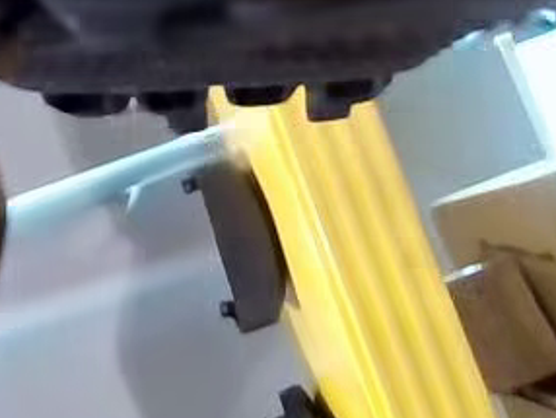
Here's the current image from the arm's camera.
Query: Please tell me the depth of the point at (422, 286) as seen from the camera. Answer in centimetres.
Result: 25.7 centimetres.
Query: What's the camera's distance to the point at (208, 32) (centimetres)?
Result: 6.2 centimetres.
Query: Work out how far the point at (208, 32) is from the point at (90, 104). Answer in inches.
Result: 1.3 inches.
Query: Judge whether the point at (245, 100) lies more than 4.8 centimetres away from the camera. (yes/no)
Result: Yes.
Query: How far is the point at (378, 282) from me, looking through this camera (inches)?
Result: 9.9 inches.
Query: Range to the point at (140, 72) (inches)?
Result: 2.8 inches.
